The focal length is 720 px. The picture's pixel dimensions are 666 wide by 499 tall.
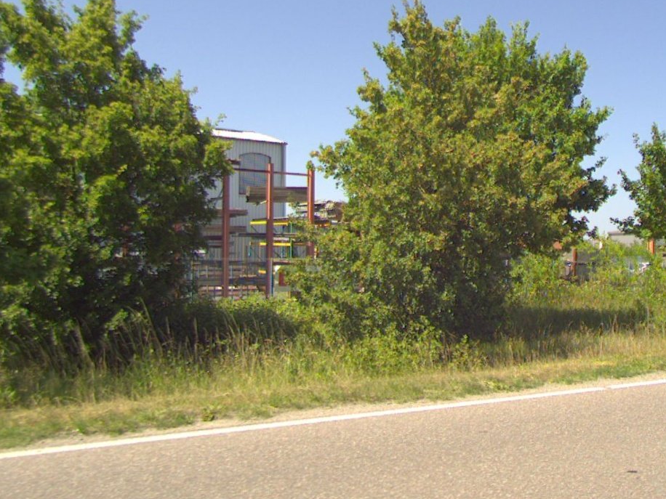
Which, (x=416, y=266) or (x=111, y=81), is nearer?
(x=416, y=266)

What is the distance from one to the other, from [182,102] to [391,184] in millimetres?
5446

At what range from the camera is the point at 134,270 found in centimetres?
1497

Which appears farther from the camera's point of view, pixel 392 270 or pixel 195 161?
pixel 195 161

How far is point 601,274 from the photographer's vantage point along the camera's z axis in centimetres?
2873

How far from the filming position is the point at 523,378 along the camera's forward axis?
764 cm

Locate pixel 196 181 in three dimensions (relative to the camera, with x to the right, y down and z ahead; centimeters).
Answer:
(-287, -139, 1576)

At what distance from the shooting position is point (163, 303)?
14.8m

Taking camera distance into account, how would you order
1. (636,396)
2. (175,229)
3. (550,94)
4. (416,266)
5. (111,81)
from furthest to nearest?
(550,94) > (111,81) > (175,229) > (416,266) > (636,396)

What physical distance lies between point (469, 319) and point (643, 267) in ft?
74.8

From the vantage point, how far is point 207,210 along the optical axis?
16.5 meters

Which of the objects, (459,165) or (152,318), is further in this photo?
(152,318)

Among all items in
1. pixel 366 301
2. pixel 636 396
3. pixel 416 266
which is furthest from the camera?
pixel 366 301

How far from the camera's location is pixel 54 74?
46.6 ft

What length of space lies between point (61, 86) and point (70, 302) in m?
4.51

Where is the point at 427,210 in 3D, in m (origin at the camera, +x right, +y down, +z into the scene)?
(1.71, -0.68, 12.73)

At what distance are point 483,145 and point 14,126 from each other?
8.86m

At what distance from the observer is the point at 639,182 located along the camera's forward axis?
1991cm

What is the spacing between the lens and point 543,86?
17670 millimetres

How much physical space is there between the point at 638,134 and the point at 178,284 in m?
12.2

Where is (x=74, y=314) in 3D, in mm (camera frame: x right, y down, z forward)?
(-4768, 1177, 14022)

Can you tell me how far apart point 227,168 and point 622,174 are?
11.0 metres

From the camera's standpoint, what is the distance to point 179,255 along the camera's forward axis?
1614 cm
